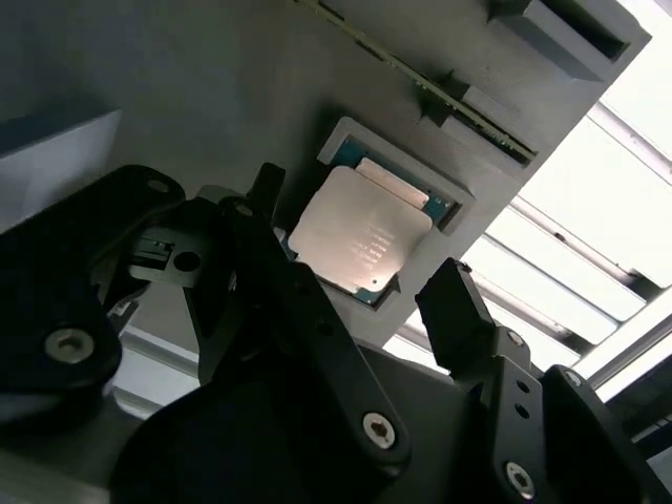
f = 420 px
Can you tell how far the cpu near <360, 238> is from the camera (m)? roughly 0.154 m
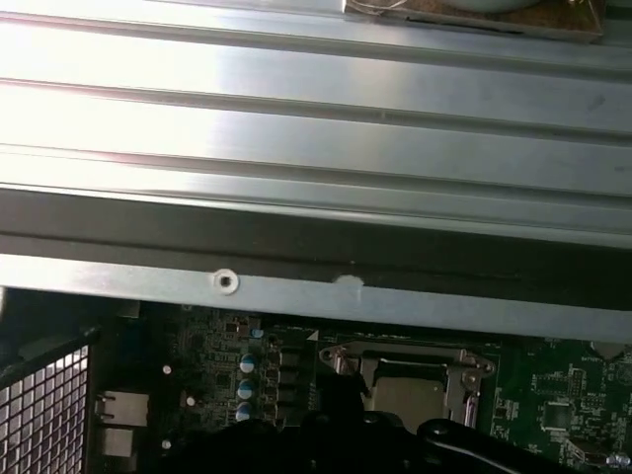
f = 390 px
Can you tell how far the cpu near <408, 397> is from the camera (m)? roughly 0.221 m
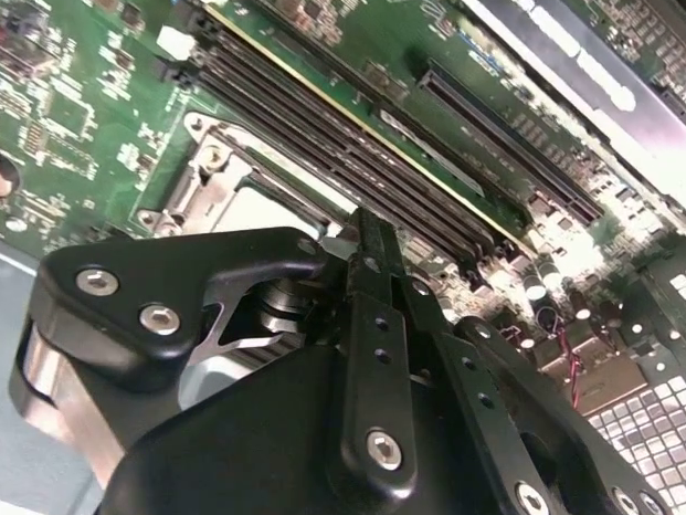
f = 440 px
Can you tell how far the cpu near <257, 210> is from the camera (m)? roughly 0.186 m
